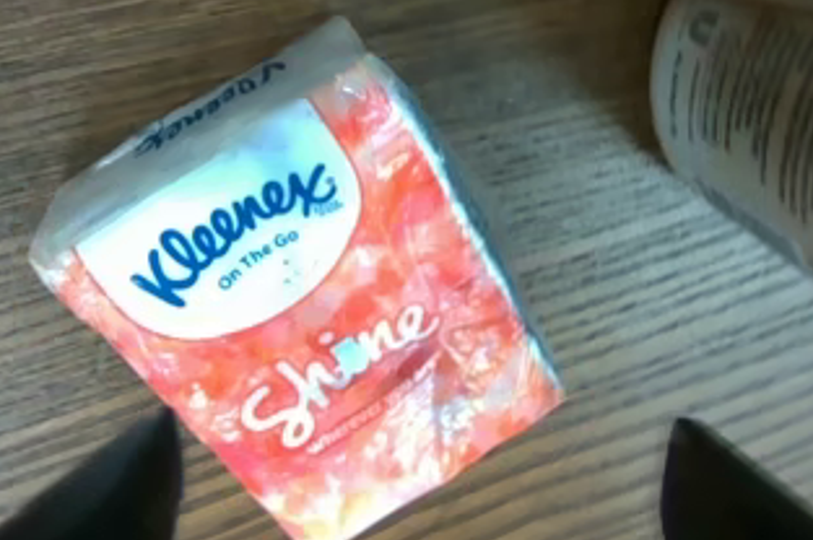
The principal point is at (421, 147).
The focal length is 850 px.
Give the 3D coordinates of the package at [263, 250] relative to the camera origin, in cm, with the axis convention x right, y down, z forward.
-2.2, 1.4, 11.6
